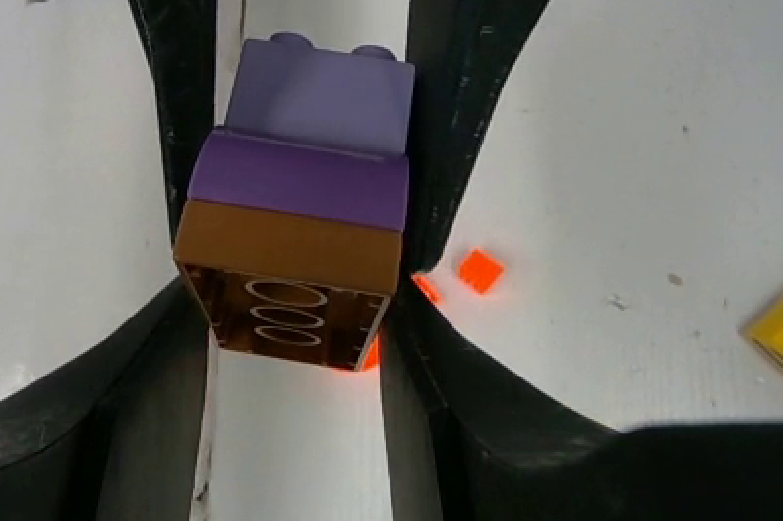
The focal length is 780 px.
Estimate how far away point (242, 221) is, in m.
0.11
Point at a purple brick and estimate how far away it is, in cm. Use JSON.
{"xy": [242, 172], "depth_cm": 11.7}
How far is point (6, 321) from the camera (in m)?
0.39
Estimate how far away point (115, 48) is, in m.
0.42
